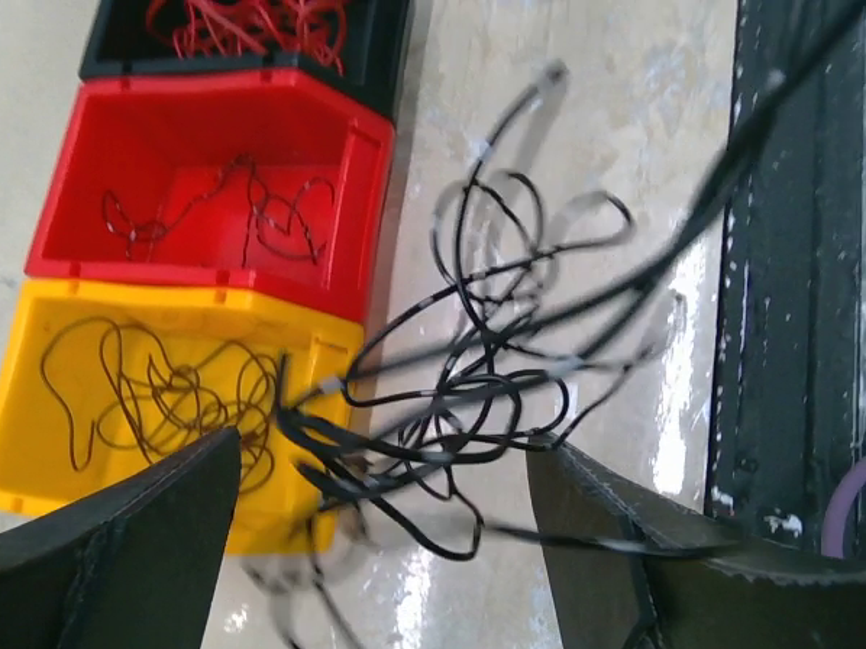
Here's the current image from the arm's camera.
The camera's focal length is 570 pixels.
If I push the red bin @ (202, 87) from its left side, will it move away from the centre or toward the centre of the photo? toward the centre
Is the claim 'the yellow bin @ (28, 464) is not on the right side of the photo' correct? yes
